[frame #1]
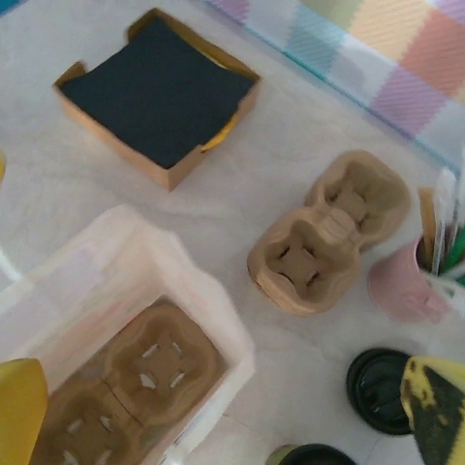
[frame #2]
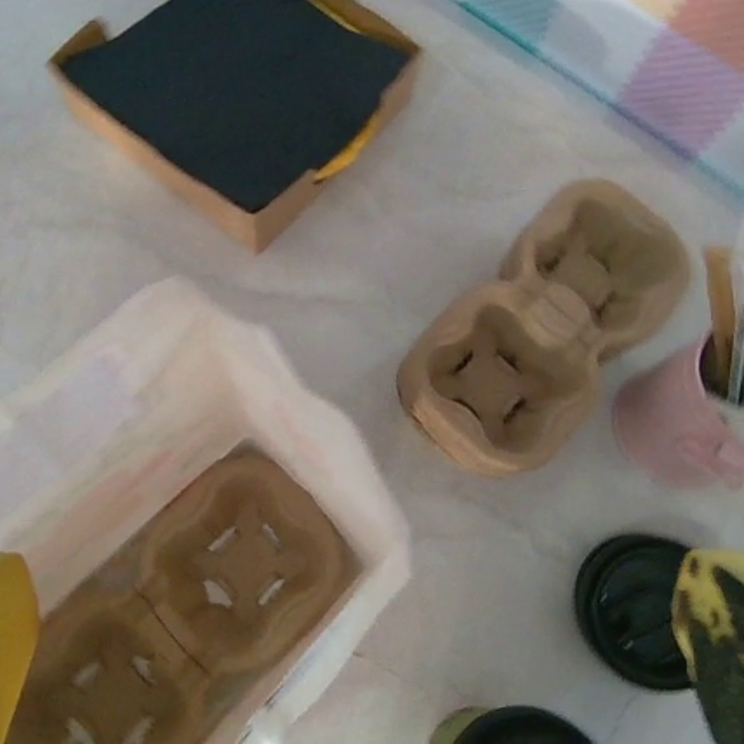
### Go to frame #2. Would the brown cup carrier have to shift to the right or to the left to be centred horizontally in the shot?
left

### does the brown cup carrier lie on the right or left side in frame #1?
right

